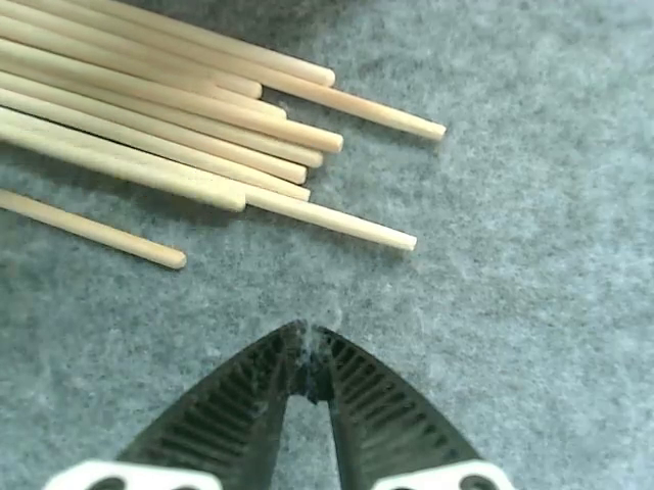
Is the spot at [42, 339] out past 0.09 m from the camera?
yes

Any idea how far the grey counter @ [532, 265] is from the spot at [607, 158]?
0.041 m

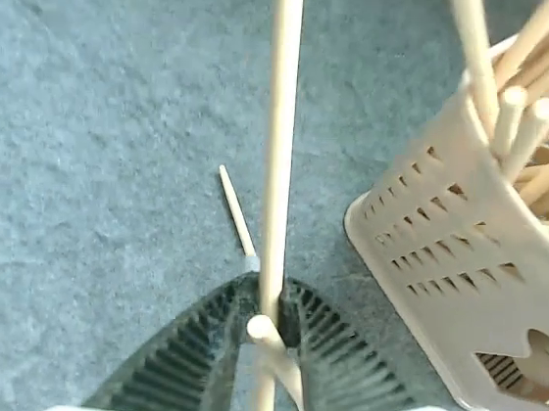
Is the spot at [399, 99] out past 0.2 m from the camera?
yes

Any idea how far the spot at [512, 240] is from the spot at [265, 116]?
0.187 m

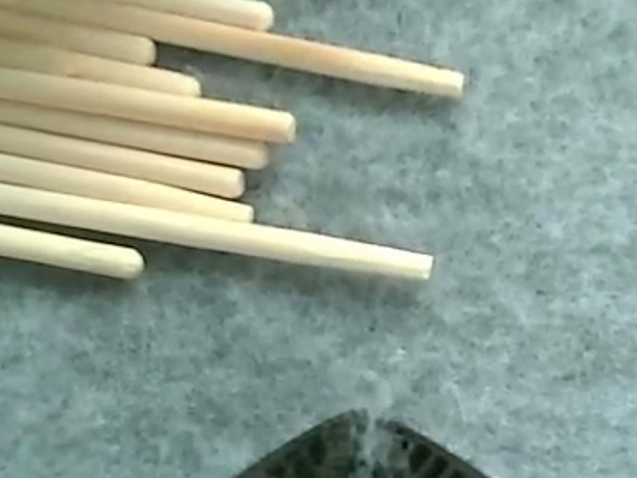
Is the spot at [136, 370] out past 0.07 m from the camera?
yes

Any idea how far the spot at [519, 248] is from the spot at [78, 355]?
0.083 m

